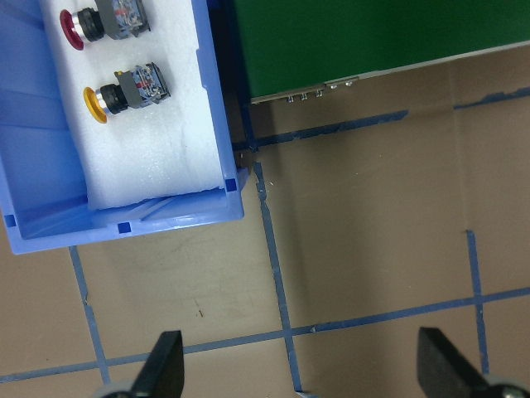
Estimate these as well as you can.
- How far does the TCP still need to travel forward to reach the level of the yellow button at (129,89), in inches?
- The yellow button at (129,89): 9.7 in.
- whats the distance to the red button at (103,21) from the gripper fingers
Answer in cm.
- 36.6 cm.
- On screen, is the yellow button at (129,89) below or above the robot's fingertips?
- The yellow button at (129,89) appears above the robot's fingertips in the image.
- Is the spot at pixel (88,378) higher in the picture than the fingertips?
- No.
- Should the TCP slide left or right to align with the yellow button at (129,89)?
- Pretty sure it's left.
